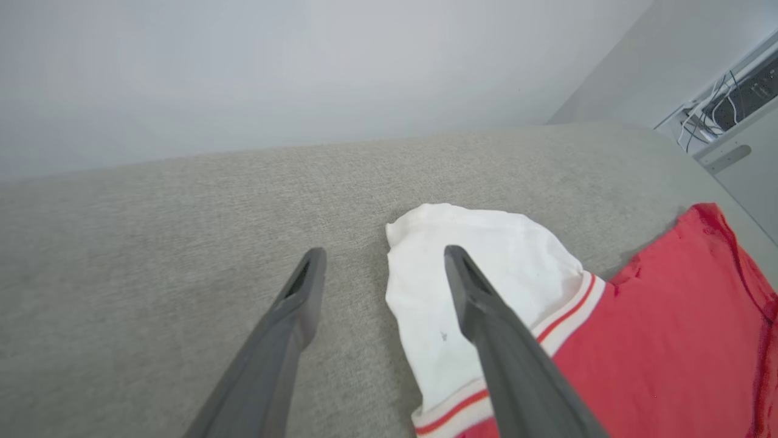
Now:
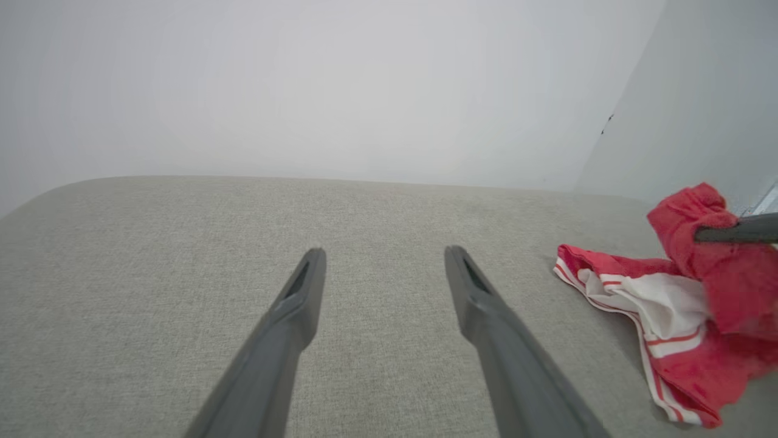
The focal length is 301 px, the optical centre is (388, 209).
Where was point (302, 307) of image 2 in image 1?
on the gripper
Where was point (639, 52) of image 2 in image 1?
out of view
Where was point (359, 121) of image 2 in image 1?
[351, 53]
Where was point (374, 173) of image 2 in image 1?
[368, 133]
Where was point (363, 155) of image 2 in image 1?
[354, 109]
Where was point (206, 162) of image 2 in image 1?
[64, 132]
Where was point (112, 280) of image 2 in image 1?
out of view
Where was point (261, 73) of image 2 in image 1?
out of view
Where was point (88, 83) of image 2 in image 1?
out of view
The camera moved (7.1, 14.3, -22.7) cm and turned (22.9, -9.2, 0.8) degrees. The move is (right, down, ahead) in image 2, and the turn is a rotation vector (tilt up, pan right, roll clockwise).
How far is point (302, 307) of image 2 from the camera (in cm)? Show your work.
Match in image 1: it moves with the camera, so can't triangulate
Estimated depth ~ 7.9 cm
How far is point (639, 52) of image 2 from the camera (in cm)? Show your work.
Match in image 1: out of view, so can't triangulate
Estimated depth ~ 63.0 cm
